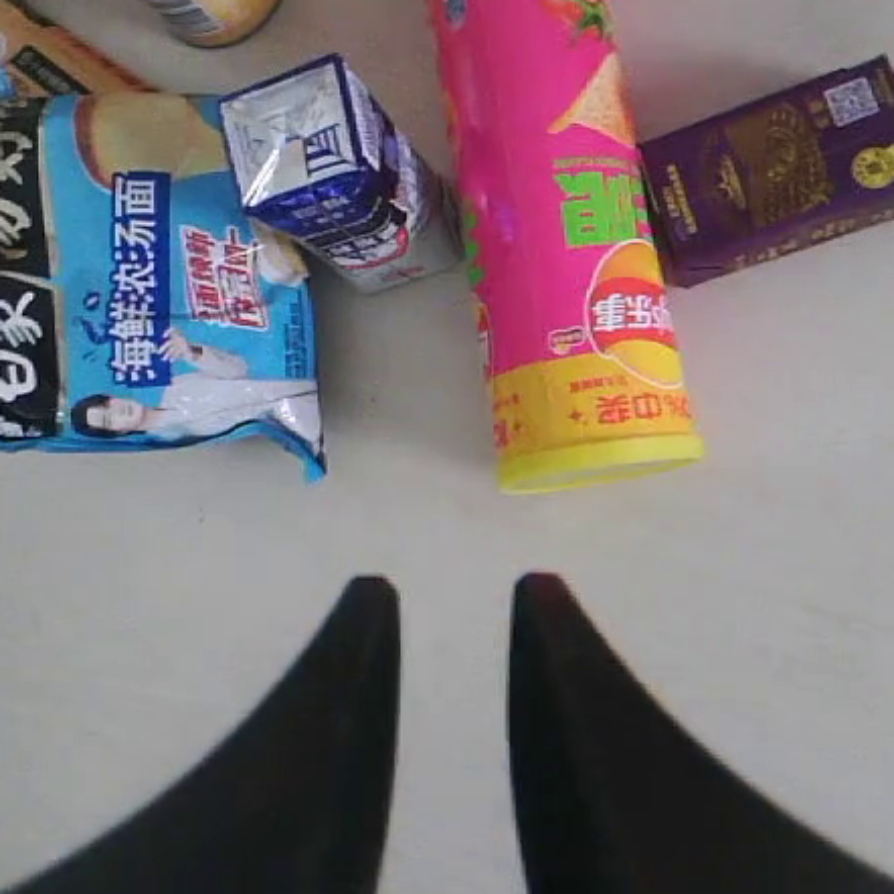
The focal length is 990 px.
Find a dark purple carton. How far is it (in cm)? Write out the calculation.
Location: (818, 160)
Opposite edges: (759, 99), (808, 245)
Apparent size = sqrt((808 - 759)^2 + (245 - 99)^2) = 154 px
True size: about 5.3 cm
Distance from the camera = focal length * true size / apparent size = 990 * 5.3 / 154 = 34.1 cm
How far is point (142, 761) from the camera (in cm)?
41.3
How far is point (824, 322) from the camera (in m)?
0.361
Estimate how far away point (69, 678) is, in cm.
42.9
